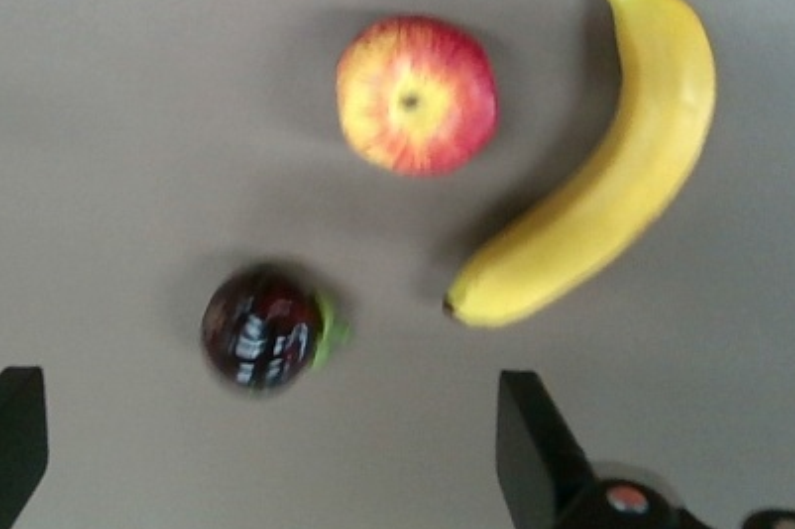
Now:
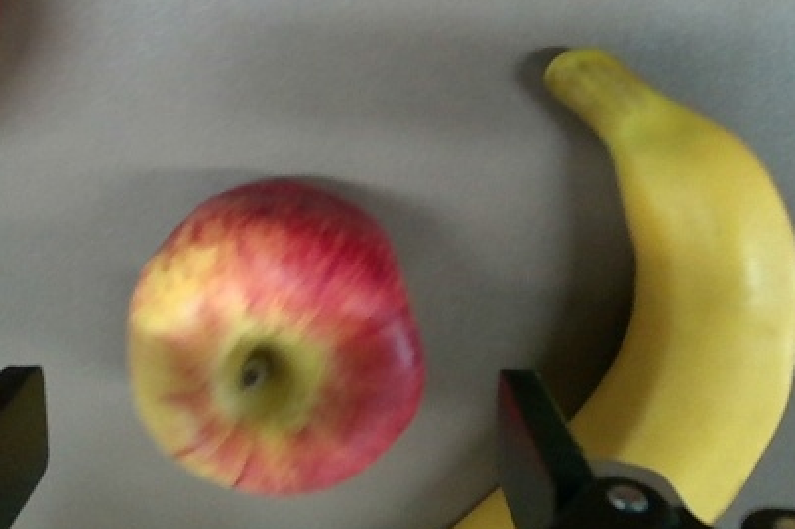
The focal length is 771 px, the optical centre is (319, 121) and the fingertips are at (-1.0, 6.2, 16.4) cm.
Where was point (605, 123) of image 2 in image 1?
out of view
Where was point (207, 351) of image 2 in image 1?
[388, 89]
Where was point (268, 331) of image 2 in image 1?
[420, 80]
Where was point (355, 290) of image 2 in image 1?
[467, 63]
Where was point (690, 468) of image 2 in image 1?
[640, 183]
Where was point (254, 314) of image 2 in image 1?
[414, 70]
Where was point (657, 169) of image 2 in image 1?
[637, 17]
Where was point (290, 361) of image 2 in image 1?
[431, 97]
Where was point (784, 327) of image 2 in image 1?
[701, 109]
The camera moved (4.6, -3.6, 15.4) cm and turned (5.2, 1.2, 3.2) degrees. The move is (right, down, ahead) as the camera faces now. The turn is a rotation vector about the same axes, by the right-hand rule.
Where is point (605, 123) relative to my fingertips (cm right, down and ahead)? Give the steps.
Same point in image 1: out of view, so can't triangulate
Depth by eye ≈ 20.6 cm
Right of the camera = (x - centre x) * depth / focal length = (605 - 319) * 20.6 / 771 = 7.6 cm
Down from the camera = (y - centre y) * depth / focal length = (123 - 121) * 20.6 / 771 = 0.1 cm
Offset = (right, down, depth) - fingertips = (7.6, 0.1, 20.6) - (-1.0, 6.2, 16.4) = (8.6, -6.1, 4.2) cm
If I closed now, would that point be between the fingertips? no
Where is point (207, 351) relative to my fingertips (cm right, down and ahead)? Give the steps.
Same point in image 1: (388, 89)
Lens distortion: small
Corrected for the turn = (388, 89) rotated by (-5.2, -1.2, -3.2) degrees = (372, 156)
Disparity in y = 156 - 351 = -195 px
Pixels from centre = 156 - 121 = 35 px
Depth = (focal length * move down - pixels from centre * move ahead) / disparity = (771 * (-3.6) - 35 * 15.4) / (-195) = (-2775.6 - 539) / (-195) = -3314.6 / (-195) = 17.0 cm
Right of the camera = (x - centre x) * depth / focal length = (207 - 319) * 17.0 / 771 = -2.5 cm
Down from the camera = (y - centre y) * depth / focal length = (351 - 121) * 17.0 / 771 = 5.1 cm
Offset = (right, down, depth) - fingertips = (-2.5, 5.1, 17.0) - (-1.0, 6.2, 16.4) = (-1.5, -1.1, 0.6) cm
If I closed now, would that point be between the fingertips? maybe
